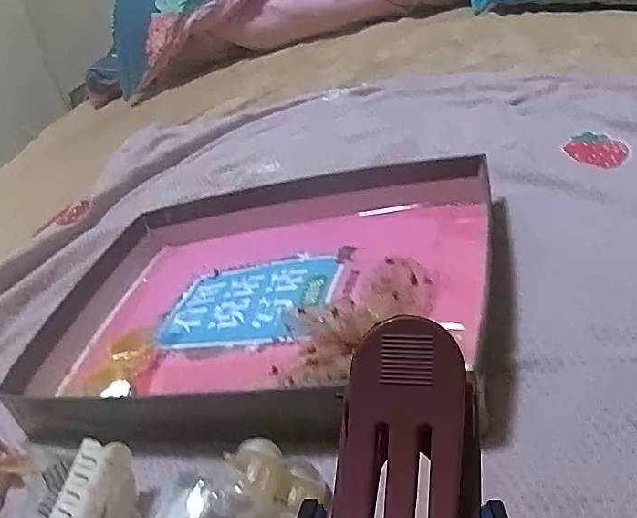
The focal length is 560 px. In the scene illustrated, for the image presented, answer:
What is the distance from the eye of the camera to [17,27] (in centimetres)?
247.7

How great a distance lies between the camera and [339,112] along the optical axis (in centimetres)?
64.8

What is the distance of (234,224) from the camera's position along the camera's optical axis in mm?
474

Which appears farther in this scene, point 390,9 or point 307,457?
point 390,9

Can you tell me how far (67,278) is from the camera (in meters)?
0.50

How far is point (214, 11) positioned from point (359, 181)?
40.43 inches

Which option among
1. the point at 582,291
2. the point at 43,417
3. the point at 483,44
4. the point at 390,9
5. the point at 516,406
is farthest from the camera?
the point at 390,9

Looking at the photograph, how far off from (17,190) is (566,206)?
108.4 cm

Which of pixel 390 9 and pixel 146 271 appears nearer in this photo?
pixel 146 271

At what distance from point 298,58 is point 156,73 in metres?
0.43

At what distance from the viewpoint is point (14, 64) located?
2481mm

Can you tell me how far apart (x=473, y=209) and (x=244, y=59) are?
1130 millimetres

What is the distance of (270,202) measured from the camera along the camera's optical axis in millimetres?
458

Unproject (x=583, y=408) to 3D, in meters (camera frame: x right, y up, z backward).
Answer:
(0.116, -0.063, -0.220)

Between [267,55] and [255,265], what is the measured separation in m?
1.04

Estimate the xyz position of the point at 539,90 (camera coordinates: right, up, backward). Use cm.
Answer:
(23.5, 19.7, -57.3)

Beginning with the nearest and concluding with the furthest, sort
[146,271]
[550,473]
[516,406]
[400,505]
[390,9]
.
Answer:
[400,505] → [550,473] → [516,406] → [146,271] → [390,9]

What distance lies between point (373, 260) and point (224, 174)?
268 millimetres

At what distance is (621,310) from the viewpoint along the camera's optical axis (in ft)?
0.86

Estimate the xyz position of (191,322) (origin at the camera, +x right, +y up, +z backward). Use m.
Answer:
(-0.087, -0.041, -0.373)

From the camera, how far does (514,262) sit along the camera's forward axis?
0.33 m

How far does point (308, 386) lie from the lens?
233 millimetres

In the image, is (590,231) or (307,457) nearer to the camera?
(307,457)
